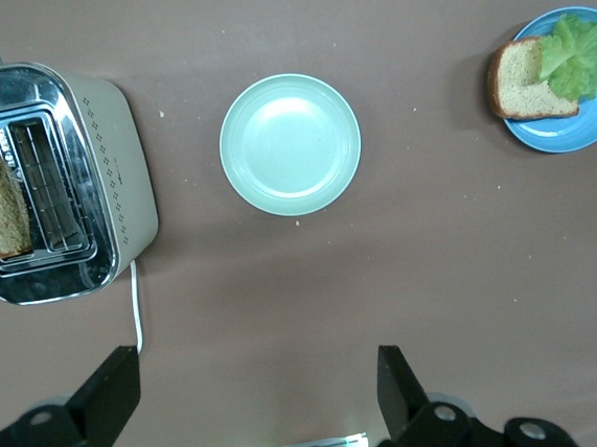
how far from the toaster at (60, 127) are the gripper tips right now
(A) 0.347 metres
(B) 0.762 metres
A
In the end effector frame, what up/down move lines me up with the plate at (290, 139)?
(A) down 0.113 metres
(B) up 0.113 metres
B
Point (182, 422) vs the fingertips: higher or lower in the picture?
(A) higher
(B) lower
B
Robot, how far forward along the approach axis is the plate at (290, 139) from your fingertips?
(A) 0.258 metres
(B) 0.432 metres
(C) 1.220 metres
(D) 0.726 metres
B
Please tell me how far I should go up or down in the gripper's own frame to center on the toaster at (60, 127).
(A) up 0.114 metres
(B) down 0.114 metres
A
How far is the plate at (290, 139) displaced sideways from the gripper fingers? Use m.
right 0.016 metres
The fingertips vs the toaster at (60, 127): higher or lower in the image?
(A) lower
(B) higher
A
